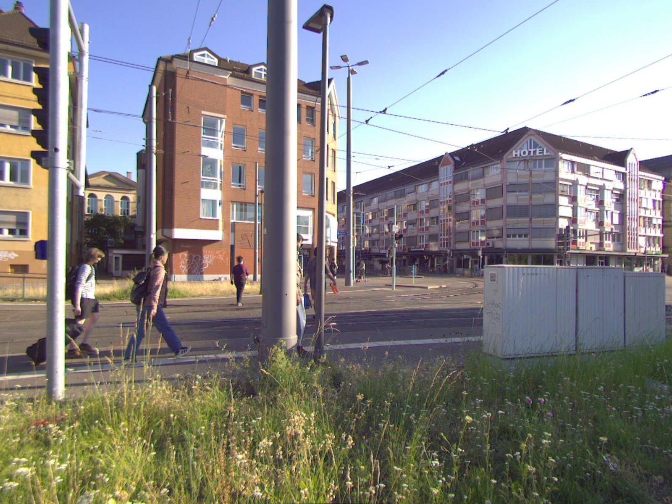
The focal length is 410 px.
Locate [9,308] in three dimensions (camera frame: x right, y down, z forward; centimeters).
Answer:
(-886, 148, 1114)

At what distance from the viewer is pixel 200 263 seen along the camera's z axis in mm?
34212

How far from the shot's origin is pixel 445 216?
2717 inches

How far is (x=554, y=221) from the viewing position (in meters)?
56.3

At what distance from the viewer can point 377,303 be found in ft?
45.5

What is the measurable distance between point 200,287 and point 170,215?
16930mm

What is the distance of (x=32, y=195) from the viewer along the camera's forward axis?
89.8ft

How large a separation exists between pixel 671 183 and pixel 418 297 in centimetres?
8266

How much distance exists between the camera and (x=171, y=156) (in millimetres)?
32581

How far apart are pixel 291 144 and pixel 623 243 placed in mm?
75487

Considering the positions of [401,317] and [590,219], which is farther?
[590,219]

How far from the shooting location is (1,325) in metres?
8.56

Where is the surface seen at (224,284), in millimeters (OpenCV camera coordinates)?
(-5771, 1618, 21271)

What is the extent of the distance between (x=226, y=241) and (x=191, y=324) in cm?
2723

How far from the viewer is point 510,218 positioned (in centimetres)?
5796

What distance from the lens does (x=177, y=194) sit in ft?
106

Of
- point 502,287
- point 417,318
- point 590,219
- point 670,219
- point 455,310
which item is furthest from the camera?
point 670,219

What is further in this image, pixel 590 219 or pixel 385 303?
pixel 590 219

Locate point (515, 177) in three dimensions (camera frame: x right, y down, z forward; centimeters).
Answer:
(2504, -1004, 5818)

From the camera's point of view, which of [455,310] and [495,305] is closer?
[495,305]

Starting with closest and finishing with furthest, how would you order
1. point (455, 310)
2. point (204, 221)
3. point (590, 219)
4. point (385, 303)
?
point (455, 310) → point (385, 303) → point (204, 221) → point (590, 219)

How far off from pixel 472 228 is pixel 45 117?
6401 centimetres

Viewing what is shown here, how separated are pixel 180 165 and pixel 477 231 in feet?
149
